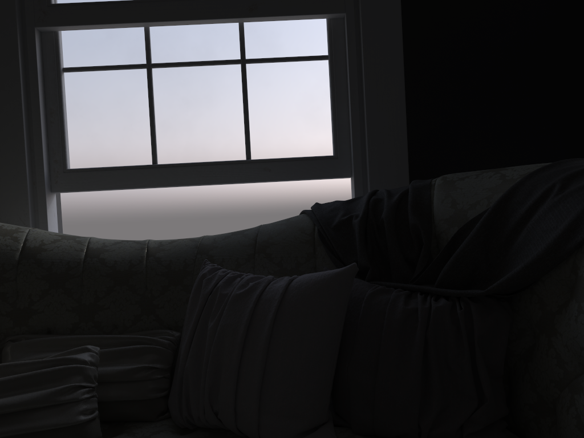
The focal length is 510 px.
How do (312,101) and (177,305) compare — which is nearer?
(177,305)

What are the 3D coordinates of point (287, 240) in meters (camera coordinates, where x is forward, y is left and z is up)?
(1.72, 0.02, -0.04)

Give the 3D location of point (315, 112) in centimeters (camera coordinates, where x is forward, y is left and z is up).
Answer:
(232, -11, 54)

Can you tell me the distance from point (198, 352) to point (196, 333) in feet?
0.18

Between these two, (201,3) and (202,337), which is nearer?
(202,337)

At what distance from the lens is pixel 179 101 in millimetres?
2307

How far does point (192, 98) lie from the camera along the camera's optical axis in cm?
231

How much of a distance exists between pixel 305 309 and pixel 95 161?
4.79 feet

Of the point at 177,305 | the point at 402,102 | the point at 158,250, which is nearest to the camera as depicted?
the point at 177,305

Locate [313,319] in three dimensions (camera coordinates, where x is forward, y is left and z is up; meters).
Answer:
(1.30, -0.06, -0.23)

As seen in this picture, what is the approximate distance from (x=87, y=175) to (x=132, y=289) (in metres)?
0.85

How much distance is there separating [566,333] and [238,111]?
1.65 metres

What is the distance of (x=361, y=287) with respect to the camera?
1444 mm

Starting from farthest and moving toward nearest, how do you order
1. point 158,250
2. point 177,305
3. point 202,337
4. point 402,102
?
1. point 402,102
2. point 158,250
3. point 177,305
4. point 202,337

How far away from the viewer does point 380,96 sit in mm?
2213

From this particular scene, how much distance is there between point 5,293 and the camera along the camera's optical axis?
1642 mm

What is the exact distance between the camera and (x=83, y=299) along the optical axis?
1.65 metres

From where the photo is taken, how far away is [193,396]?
4.44 ft

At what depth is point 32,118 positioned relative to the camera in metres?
2.22

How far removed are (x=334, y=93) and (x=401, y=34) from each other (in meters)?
0.38

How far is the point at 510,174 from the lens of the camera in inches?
57.7

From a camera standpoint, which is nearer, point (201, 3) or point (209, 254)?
point (209, 254)

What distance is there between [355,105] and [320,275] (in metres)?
1.13
